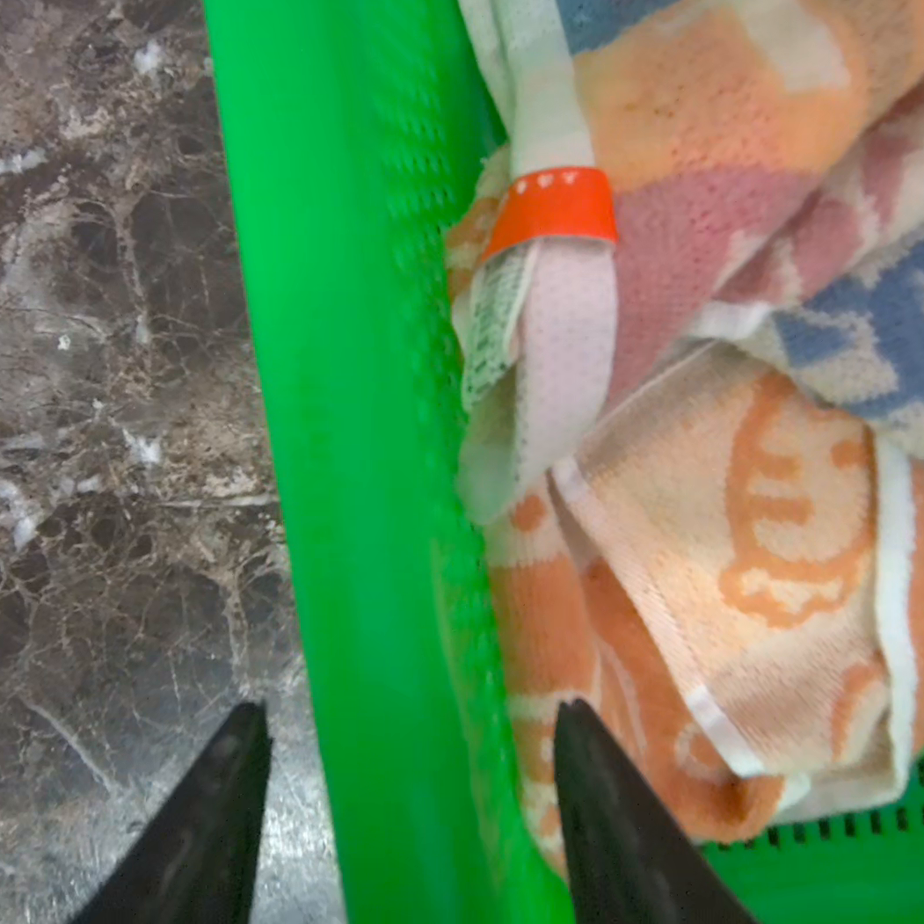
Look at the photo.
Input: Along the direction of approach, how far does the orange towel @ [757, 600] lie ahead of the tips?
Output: 3.0 centimetres
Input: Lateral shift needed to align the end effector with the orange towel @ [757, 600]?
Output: Right: 7.3 centimetres
